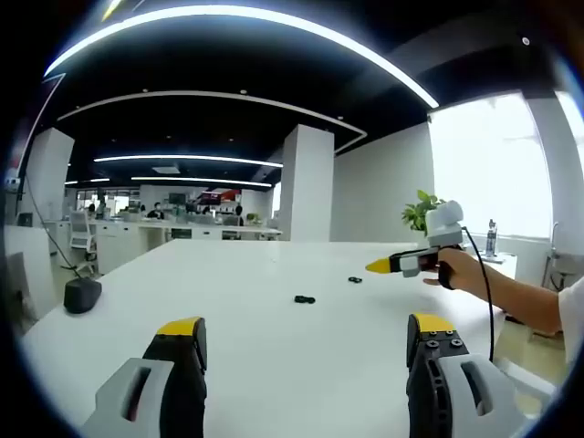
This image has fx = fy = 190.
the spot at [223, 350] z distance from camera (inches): 6.1
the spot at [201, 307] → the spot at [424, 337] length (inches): 10.8
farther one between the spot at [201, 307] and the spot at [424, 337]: spot at [201, 307]
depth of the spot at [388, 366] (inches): 5.4
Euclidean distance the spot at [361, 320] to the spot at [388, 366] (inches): 3.9
